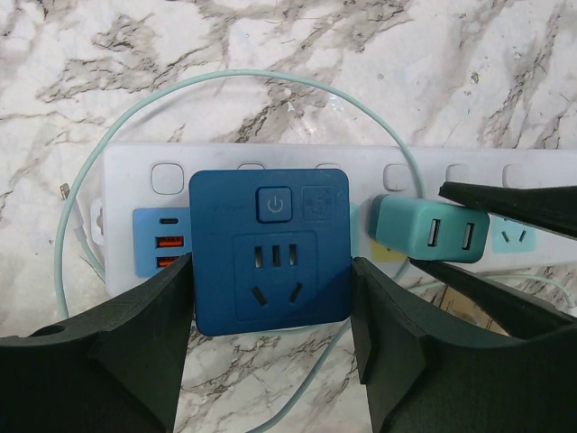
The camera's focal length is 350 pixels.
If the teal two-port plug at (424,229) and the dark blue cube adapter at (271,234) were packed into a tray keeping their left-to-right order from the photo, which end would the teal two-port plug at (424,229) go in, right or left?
right

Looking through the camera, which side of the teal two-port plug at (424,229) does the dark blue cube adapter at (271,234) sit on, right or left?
left

